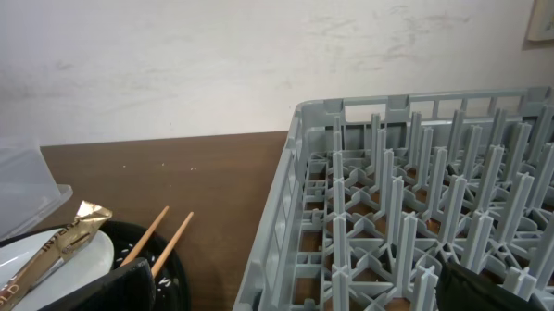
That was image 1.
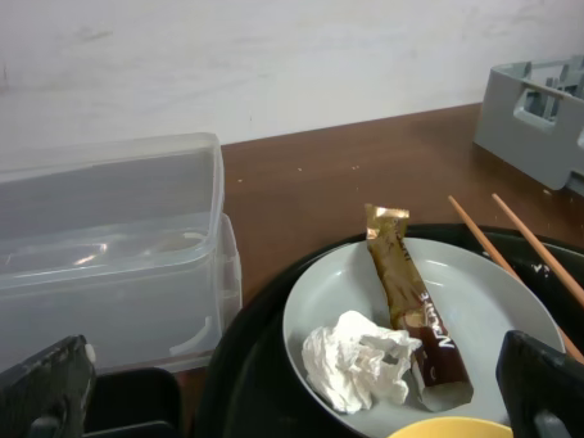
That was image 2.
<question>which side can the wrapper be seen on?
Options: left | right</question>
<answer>right</answer>
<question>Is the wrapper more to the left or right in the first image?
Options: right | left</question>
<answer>left</answer>
